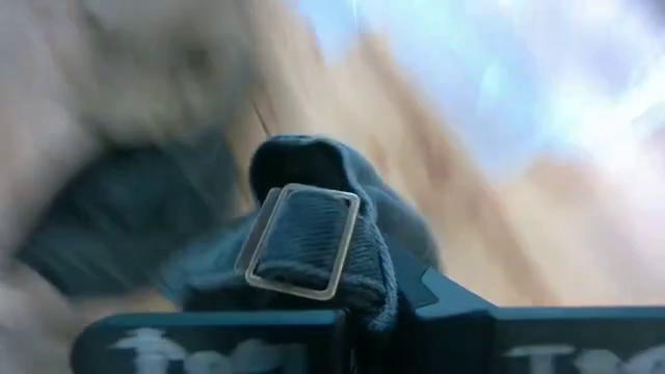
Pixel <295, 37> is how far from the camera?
368 millimeters

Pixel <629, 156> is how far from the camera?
264 millimeters

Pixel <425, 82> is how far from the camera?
321 millimeters

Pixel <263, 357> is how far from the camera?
36 millimeters

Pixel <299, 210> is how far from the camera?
77 millimeters

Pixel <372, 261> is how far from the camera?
72 millimeters

